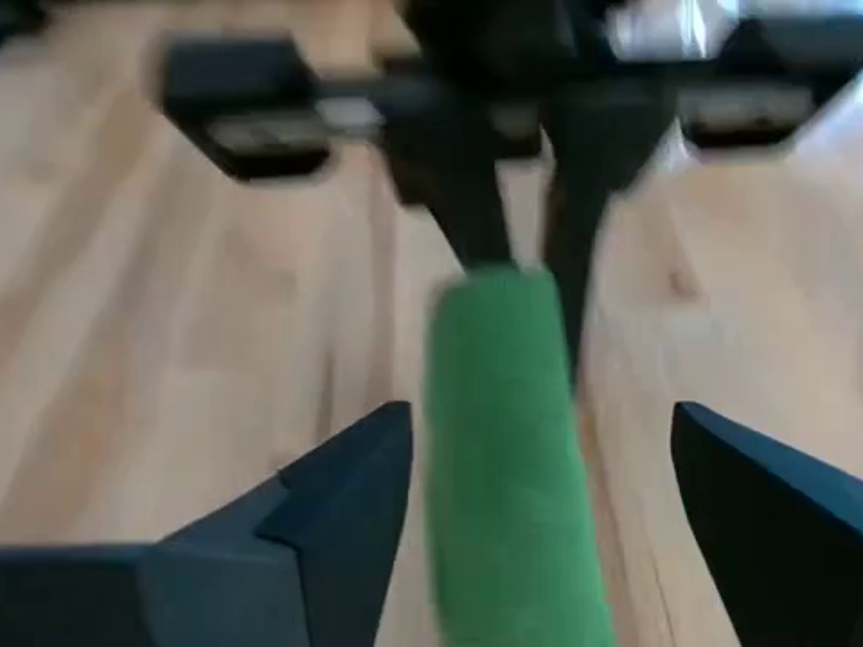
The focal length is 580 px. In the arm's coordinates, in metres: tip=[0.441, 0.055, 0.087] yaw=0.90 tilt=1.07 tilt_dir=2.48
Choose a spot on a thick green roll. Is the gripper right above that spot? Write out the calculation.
Thick green roll: pixel (518, 581)
Where the gripper would land: (541, 486)
Error right in the image: about -0.006 m
Error up in the image: about -0.017 m
Image right, in the arm's axes = (cos(yaw), sin(yaw)) = (cos(0.90), sin(0.90)) = (0.622, 0.783)
Image up, in the arm's axes = (-sin(yaw), cos(yaw)) = (-0.783, 0.622)
Move = error right * image right + error up * image up = -0.006 * (0.622, 0.783) + (-0.017) * (-0.783, 0.622) = (0.010, -0.015) m
Target = tip + move = (0.441, 0.055) + (0.010, -0.015) = (0.451, 0.040) m
Distance to move = sqrt(0.010^2 + (-0.015)^2) = 0.018 m
Lined up (within 0.02 m)? 0.018 < 0.02, so yes
